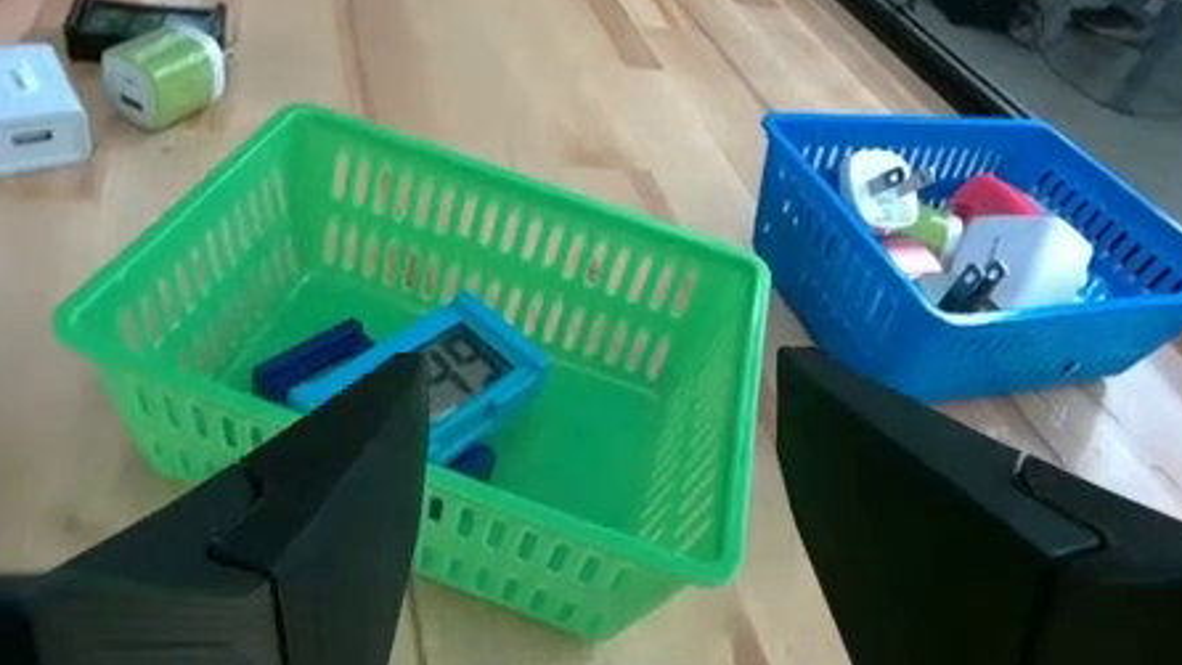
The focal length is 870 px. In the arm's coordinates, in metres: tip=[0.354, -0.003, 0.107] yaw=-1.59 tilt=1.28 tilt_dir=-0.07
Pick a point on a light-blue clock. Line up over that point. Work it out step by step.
Light-blue clock: at (451, 377)
Where the gripper would land: below the image
Error right in the image ≈ -0.021 m
Error up in the image ≈ 0.088 m
Image right, in the arm's axes = (cos(yaw), sin(yaw)) = (cos(-1.59), sin(-1.59)) = (-0.019, -1.000)
Image up, in the arm's axes = (-sin(yaw), cos(yaw)) = (1.000, -0.019)
Move = error right × image right + error up × image up = -0.021 × (-0.019, -1.000) + 0.088 × (1.000, -0.019) = (0.088, 0.019) m
New position = tip + move = (0.354, -0.003) + (0.088, 0.019) = (0.442, 0.016) m
Length of the move = √(0.088² + 0.019²) = 0.090 m
Lined up already (within 0.02 m)? 0.090 ≥ 0.02, so no
